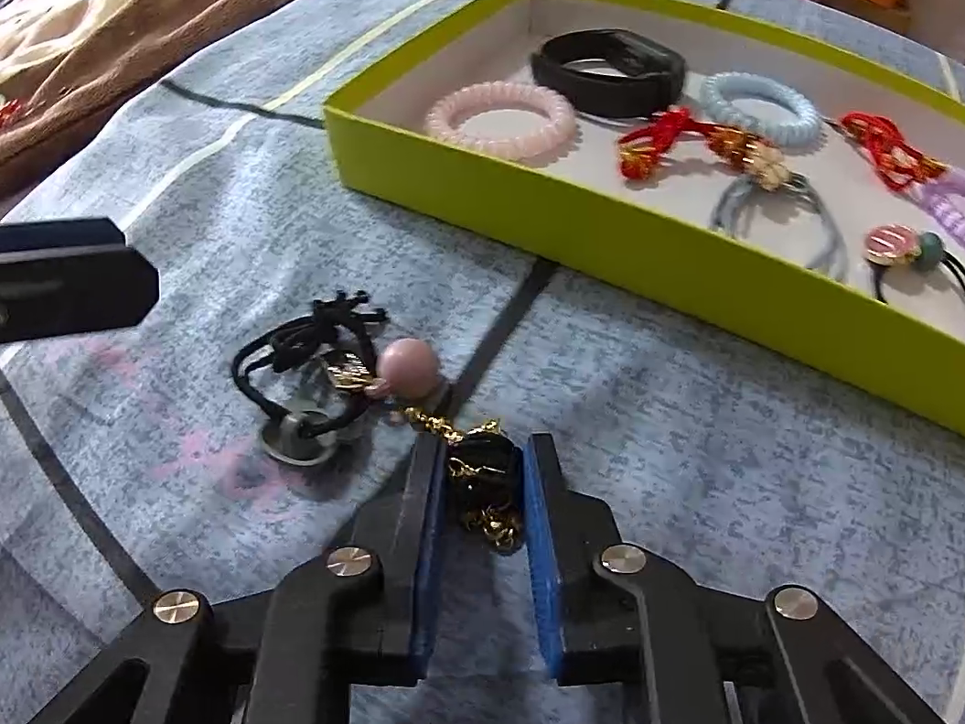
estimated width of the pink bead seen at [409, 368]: 16 mm
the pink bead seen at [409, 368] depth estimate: 137 mm
